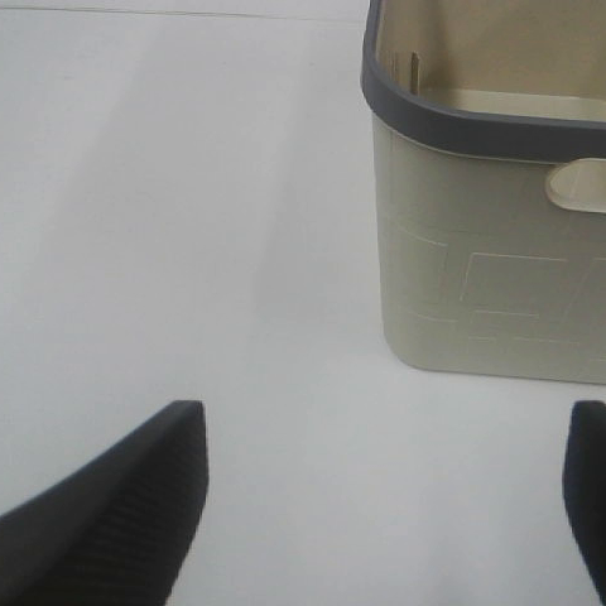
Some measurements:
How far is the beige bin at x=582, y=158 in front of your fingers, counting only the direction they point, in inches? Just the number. 5.7
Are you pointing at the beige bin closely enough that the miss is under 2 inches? no
